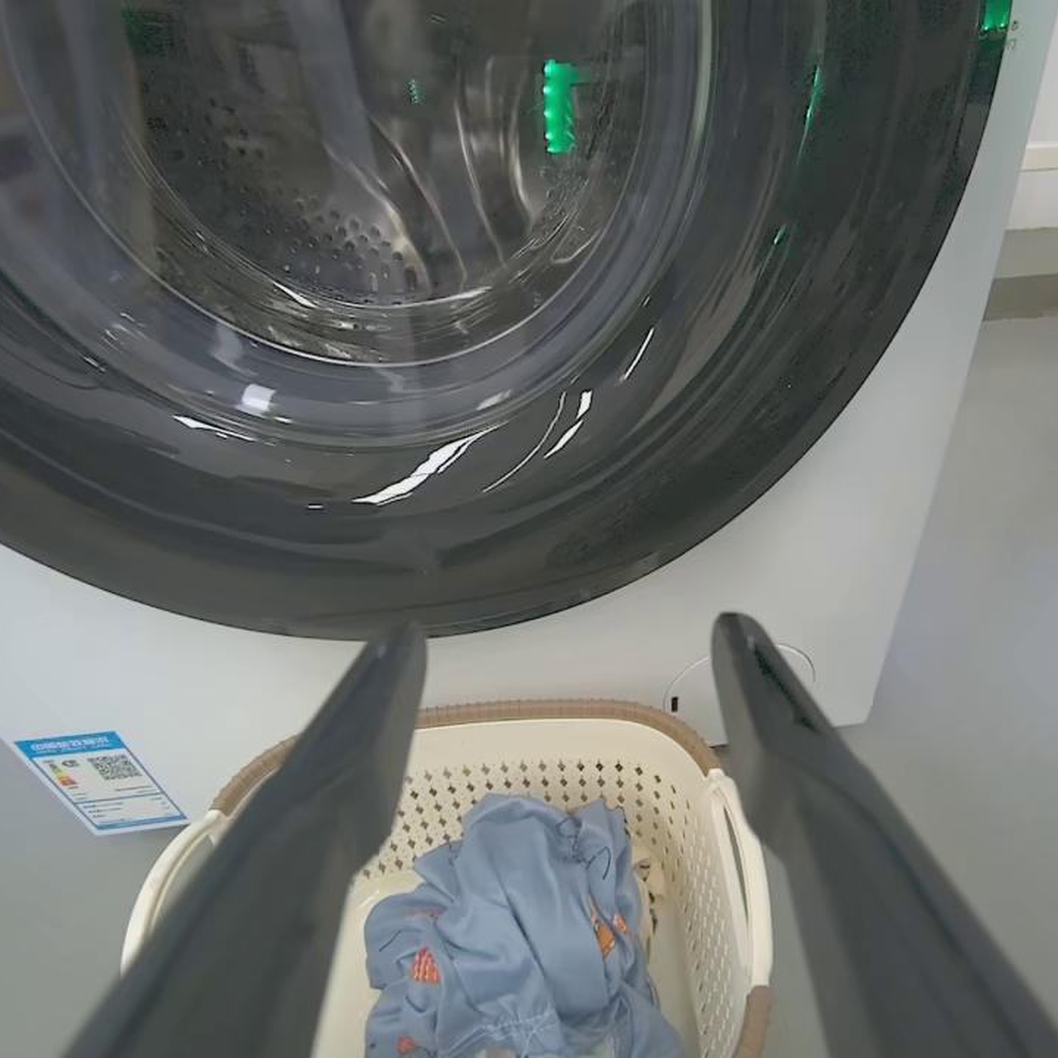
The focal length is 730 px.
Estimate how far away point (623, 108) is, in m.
0.29
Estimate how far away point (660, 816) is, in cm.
43.2
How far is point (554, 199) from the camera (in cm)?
31.8
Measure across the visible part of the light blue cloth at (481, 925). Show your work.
True size ≈ 14.3 cm
Opposite edges: (366, 925), (637, 925)
Size in the image = 637 - 366 = 271 px
